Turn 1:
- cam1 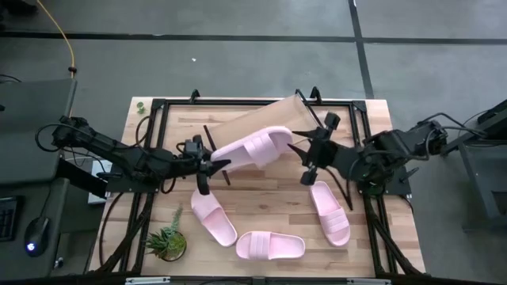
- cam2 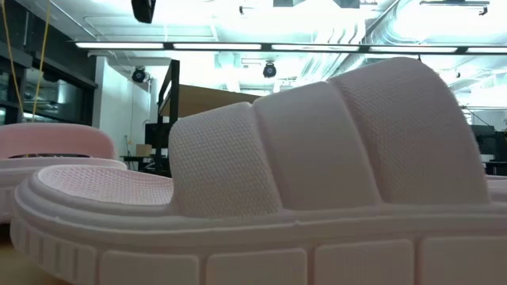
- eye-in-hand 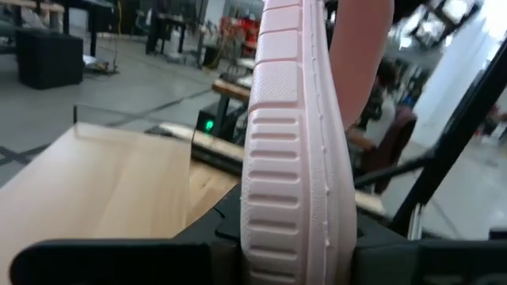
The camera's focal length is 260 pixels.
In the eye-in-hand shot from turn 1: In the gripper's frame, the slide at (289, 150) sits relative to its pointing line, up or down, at 0.032 m up.
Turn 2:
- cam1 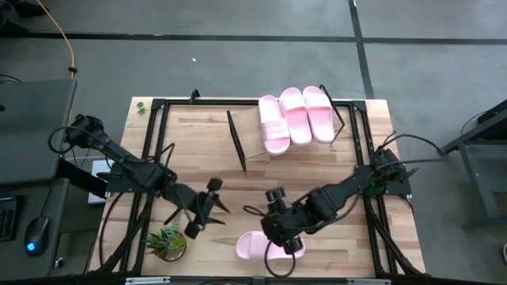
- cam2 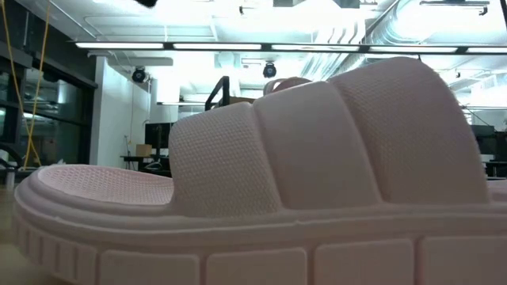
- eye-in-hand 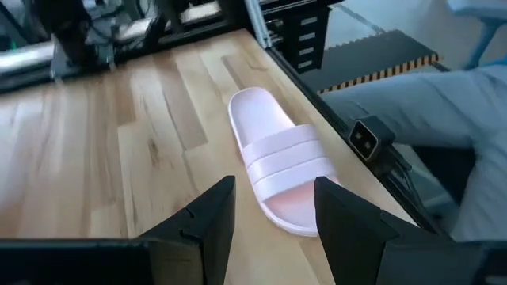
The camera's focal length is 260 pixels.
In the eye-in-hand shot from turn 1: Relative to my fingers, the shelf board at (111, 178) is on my left.
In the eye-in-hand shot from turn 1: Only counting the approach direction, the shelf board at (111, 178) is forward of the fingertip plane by 0.206 m.
